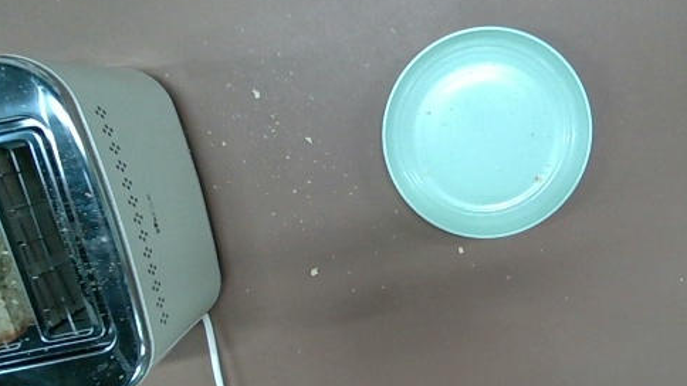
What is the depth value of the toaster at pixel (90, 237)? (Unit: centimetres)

36.6 cm.

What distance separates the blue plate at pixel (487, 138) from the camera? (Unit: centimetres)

53.8 cm.

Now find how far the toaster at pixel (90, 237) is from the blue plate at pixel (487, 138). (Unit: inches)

13.6 in.

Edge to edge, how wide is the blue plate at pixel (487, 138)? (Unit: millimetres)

198 mm.

